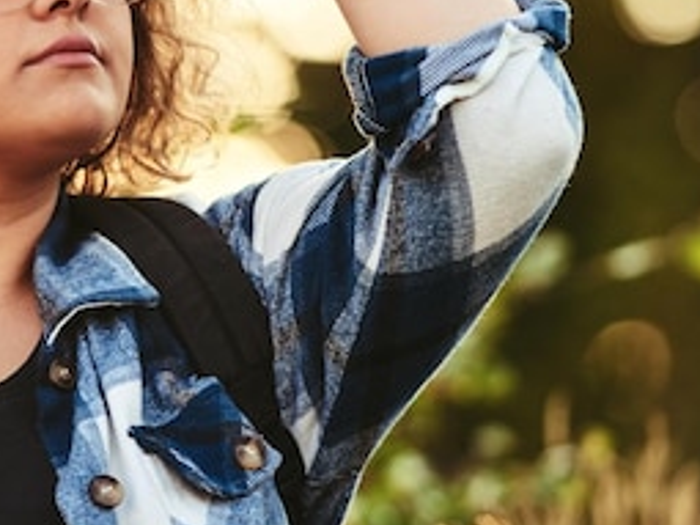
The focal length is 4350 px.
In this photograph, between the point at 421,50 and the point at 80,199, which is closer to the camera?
the point at 421,50

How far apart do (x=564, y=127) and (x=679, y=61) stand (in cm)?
3597

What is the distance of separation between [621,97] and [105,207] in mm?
33480

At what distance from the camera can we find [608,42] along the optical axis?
128 ft

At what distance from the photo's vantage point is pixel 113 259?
5.14 meters

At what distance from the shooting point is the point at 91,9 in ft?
17.1

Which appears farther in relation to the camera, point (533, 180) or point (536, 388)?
point (536, 388)

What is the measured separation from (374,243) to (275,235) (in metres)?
0.32

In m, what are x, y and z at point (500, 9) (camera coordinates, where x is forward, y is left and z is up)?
(4.76, -0.17, 0.28)

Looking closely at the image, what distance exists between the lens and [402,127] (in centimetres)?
469

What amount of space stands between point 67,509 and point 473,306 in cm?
51

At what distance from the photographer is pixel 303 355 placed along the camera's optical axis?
4902 mm

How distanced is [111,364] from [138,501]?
242mm

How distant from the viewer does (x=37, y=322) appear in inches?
205

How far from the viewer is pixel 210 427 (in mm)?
4837

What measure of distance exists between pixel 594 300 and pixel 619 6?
16.9 ft

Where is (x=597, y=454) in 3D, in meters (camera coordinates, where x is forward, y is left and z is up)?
(9.43, -0.53, -0.41)

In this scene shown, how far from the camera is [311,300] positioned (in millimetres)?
4885

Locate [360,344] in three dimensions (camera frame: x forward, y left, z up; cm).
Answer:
(479, -1, -9)

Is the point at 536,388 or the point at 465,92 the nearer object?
the point at 465,92

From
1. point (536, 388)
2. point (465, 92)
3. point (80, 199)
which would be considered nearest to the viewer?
point (465, 92)

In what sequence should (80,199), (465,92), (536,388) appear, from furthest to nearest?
(536,388) → (80,199) → (465,92)

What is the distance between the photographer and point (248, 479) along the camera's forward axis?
15.8ft
